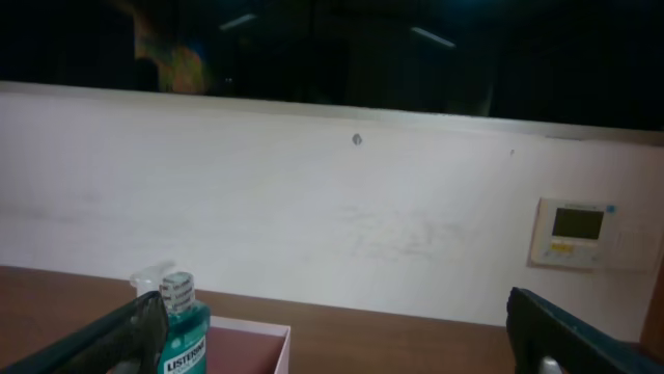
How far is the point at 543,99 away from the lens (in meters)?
0.614

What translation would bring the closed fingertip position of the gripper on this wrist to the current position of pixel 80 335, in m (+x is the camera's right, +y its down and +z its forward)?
(-0.051, -0.004, -0.026)

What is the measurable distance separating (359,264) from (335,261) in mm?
48

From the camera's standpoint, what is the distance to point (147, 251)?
2.296 feet

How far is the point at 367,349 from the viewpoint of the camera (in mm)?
551

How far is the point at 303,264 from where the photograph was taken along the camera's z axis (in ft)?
2.223

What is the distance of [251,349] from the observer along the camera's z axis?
44.0 cm

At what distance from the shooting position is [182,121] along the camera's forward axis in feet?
2.138

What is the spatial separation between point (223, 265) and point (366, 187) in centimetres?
33.3

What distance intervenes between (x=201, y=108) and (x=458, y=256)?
0.569 meters

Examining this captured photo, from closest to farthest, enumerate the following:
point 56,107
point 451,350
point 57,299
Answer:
point 451,350, point 57,299, point 56,107

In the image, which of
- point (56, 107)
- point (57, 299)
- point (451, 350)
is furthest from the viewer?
point (56, 107)

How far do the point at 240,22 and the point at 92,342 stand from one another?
0.676m

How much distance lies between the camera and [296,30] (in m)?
0.632

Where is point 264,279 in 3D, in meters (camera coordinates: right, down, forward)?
(-0.133, 0.193, 0.689)

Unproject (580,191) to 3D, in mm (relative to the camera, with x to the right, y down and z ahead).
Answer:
(451, 10, 598)

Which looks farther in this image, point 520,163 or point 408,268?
point 408,268

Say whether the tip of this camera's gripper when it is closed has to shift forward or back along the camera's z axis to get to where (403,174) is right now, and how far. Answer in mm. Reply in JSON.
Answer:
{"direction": "forward", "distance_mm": 538}

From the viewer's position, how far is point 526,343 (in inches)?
3.08

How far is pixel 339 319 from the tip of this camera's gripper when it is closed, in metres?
0.580

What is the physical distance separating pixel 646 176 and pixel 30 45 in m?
1.201

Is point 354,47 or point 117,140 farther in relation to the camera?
point 117,140

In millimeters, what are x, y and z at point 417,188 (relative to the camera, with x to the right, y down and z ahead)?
(167, 5, 634)

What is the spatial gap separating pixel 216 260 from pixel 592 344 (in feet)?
2.294

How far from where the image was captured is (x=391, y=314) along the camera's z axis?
0.670 metres

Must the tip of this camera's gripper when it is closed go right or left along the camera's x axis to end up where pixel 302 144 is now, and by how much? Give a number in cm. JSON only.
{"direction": "left", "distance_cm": 5.0}

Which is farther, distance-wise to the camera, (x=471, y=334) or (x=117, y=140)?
(x=117, y=140)
